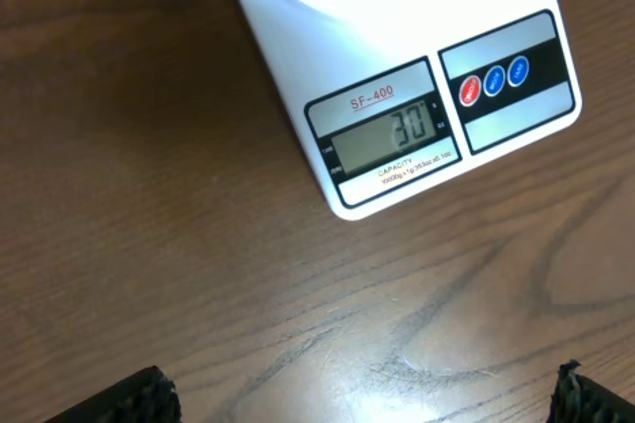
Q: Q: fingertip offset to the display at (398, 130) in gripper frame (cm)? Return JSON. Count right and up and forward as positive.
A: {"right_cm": 2, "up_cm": 3, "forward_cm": 15}
